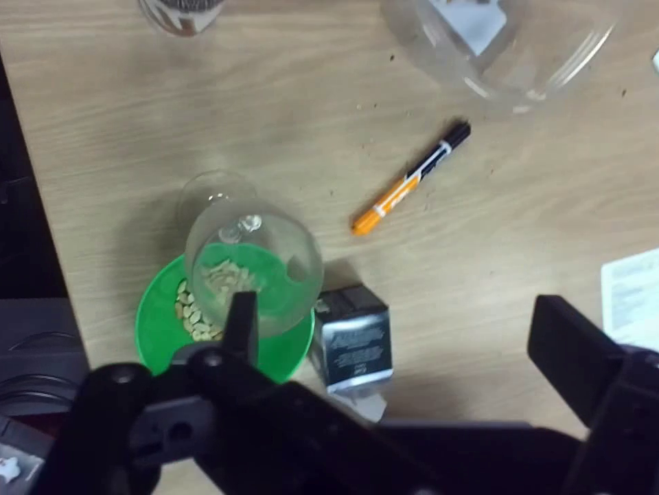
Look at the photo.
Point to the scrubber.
no scrubber visible
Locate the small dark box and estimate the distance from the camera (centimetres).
x=355, y=344, 48.4 centimetres
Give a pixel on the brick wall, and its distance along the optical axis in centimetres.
no brick wall in view
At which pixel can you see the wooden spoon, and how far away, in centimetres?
wooden spoon not visible
